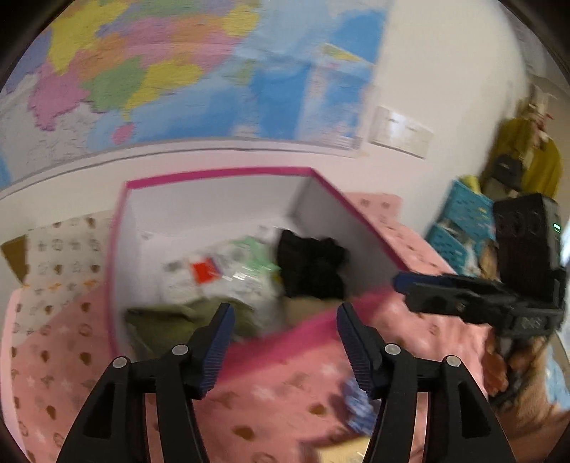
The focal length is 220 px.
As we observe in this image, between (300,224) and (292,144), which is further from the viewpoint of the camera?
(300,224)

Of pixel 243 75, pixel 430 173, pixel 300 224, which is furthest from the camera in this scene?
pixel 430 173

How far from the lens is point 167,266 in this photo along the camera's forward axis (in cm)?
25.9

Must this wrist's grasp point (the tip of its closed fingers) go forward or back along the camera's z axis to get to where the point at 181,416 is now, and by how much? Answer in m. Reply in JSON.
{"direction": "back", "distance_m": 0.087}

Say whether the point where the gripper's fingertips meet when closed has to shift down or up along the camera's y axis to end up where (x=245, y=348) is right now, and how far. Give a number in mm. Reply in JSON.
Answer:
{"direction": "down", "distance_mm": 28}

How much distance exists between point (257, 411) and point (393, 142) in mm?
553

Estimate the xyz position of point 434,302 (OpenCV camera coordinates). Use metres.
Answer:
(0.093, 0.033, 0.112)

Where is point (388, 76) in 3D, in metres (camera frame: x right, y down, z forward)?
(0.203, -0.344, 0.295)

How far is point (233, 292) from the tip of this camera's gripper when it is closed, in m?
0.121

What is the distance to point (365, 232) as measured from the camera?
10.86 inches

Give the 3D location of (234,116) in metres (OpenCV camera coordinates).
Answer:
(-0.073, -0.193, 0.269)

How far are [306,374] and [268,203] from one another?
0.269 m

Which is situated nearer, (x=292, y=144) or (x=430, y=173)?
(x=292, y=144)

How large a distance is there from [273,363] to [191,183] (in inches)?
9.88

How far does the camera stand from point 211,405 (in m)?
0.169

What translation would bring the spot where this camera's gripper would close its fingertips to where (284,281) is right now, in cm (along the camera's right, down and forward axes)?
(-0.1, 0.2, 12.4)

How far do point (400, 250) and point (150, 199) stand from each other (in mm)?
476

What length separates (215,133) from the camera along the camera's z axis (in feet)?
0.902

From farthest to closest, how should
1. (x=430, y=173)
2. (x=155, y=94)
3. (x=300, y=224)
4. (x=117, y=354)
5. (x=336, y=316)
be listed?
(x=430, y=173), (x=300, y=224), (x=155, y=94), (x=336, y=316), (x=117, y=354)

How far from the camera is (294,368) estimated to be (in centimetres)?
22.0

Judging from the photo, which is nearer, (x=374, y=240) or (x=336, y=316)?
(x=336, y=316)

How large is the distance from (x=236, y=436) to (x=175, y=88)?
40.5 centimetres

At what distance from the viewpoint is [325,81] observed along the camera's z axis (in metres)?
0.275

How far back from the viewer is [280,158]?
35.5cm

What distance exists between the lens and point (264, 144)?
321mm

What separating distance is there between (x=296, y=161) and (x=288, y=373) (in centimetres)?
33.4

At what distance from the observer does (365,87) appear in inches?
11.96
